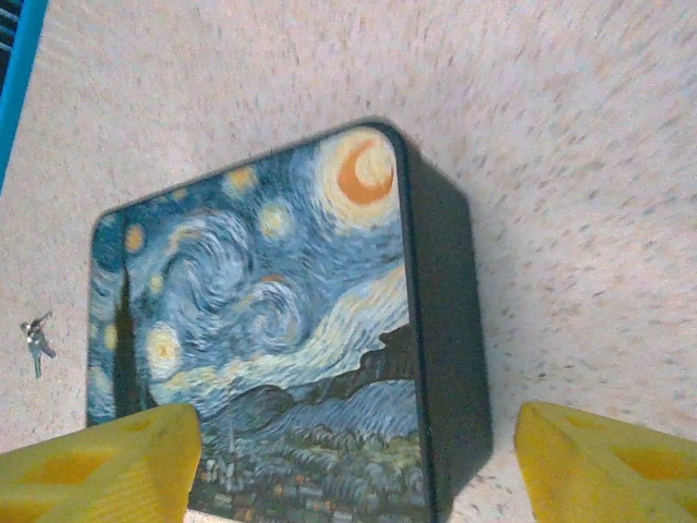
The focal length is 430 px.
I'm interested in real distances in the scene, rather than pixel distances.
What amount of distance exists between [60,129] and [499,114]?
1.382ft

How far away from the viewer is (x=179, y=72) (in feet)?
1.040

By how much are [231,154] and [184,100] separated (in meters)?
0.073

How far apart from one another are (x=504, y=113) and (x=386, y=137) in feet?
0.277

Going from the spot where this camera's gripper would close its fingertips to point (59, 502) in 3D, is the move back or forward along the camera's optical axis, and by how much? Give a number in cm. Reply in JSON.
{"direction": "back", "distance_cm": 3.6}

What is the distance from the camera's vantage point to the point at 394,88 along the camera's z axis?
0.710 ft

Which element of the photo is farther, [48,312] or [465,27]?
[48,312]

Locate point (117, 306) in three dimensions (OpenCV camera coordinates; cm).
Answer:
(-10.7, 1.9, 19.5)

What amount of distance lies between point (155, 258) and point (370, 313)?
108mm

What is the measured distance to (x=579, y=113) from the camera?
170mm

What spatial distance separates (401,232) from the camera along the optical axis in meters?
0.123

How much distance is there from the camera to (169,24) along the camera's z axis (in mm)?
331

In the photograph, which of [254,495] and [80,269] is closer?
[254,495]

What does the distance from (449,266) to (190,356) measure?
4.11 inches

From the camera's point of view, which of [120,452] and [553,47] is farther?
[553,47]

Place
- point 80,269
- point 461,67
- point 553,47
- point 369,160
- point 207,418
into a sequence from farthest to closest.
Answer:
point 80,269 → point 461,67 → point 553,47 → point 207,418 → point 369,160

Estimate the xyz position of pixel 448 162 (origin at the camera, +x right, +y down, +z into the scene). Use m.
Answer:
(0.045, -0.048, 0.197)

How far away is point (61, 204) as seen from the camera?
0.395 m

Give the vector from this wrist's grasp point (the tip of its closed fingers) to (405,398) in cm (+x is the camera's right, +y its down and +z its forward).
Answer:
(1.4, 0.2, 2.4)

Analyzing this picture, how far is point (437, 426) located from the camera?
0.118 m

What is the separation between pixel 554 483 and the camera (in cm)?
7.6

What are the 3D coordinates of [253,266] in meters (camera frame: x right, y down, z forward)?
(-0.034, 0.000, 0.152)

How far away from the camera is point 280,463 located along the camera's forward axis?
0.138m

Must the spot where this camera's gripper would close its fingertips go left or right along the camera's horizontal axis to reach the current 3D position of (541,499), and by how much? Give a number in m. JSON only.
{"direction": "right", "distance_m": 0.036}

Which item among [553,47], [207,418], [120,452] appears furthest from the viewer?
[553,47]

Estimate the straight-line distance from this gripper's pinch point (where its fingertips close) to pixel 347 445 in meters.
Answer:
0.037

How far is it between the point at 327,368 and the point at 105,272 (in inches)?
5.32
